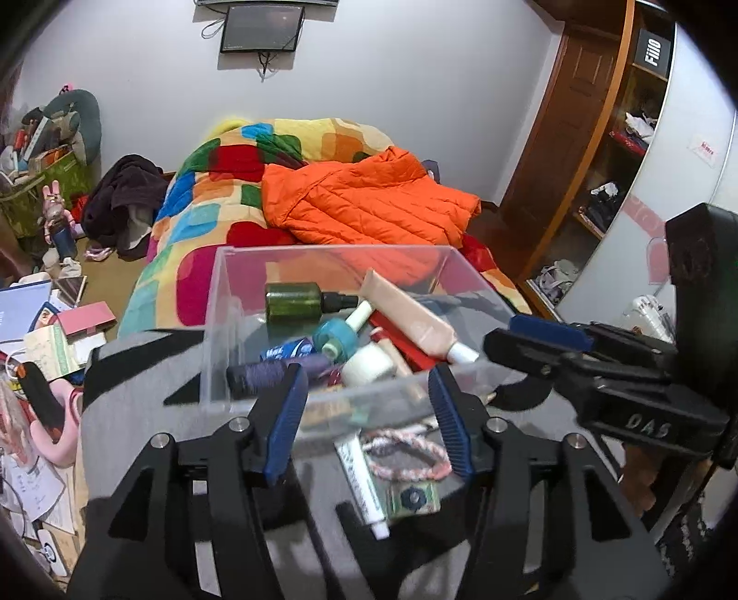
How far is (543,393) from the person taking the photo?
26.7 centimetres

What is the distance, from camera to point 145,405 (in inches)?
6.44

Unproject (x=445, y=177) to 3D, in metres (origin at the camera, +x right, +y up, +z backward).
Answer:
(0.590, 0.937, -1.998)

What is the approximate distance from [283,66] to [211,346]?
160.7 cm

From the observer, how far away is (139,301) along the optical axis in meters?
0.36

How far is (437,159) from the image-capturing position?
1.86 meters

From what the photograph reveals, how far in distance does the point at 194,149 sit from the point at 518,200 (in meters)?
2.40

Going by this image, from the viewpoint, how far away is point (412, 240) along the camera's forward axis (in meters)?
0.52

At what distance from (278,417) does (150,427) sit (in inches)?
6.63

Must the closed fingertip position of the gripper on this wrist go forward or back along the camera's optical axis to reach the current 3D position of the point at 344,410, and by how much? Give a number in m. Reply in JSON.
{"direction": "forward", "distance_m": 0.035}

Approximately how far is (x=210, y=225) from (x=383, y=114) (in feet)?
4.79

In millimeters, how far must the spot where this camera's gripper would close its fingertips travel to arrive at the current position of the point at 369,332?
158

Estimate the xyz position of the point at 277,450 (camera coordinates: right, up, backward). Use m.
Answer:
(-0.027, -0.045, -0.073)

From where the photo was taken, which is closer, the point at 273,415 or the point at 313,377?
the point at 273,415

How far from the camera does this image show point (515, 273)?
1674 mm

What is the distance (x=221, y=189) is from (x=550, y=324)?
701 mm

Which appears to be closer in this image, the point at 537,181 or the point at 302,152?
the point at 302,152

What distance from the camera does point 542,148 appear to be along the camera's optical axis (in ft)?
5.52

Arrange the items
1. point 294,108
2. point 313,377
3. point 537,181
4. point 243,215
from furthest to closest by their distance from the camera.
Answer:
1. point 537,181
2. point 294,108
3. point 243,215
4. point 313,377

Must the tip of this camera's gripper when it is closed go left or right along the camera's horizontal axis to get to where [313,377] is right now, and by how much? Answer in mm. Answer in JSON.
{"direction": "left", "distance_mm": 45}

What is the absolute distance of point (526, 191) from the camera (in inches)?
76.81

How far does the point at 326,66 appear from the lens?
1155 millimetres

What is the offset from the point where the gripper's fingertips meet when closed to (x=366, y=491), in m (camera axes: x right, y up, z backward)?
(-0.002, -0.092, -0.024)

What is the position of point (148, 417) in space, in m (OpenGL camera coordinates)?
(-0.174, -0.094, -0.157)

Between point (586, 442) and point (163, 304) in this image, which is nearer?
point (586, 442)

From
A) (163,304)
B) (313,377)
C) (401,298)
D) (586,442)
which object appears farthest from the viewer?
(163,304)

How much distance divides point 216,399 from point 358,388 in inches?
3.27
